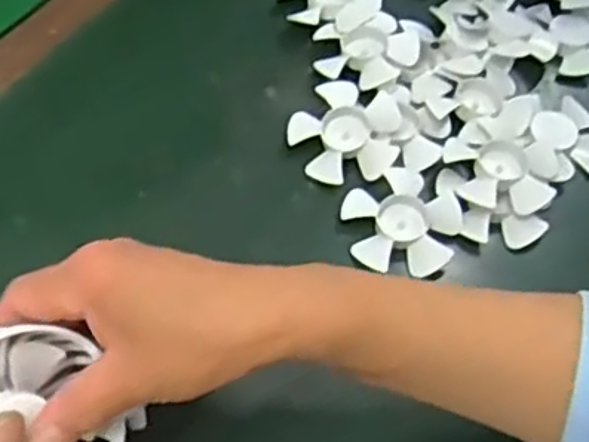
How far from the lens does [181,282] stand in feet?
1.092

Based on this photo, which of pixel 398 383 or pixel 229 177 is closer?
pixel 398 383

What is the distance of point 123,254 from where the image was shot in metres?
0.339

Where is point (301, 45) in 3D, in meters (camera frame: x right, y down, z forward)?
(0.005, -0.123, 0.581)

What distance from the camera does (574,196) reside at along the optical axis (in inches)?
21.30

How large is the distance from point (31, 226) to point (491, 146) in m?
0.289

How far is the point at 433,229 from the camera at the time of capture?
510mm

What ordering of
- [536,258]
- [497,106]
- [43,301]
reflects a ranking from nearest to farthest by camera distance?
[43,301] → [536,258] → [497,106]

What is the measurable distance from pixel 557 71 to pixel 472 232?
0.519 feet

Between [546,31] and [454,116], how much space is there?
111 mm

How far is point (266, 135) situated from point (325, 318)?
234 mm

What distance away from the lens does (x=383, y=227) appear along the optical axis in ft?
1.678

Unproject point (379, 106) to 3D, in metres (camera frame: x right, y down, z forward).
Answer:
(0.055, -0.074, 0.538)

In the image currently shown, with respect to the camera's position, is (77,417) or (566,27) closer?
(77,417)

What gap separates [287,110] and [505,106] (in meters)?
0.150

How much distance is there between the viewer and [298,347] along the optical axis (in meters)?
0.334

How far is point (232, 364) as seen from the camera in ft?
1.089

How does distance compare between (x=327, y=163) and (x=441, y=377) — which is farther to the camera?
(x=327, y=163)

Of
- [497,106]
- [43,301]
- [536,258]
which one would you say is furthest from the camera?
[497,106]

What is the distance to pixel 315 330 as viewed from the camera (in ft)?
1.089

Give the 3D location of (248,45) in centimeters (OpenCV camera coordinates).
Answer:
(-3.2, -12.4, 58.4)

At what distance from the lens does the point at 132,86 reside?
0.556 m

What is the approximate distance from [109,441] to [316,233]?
0.194m
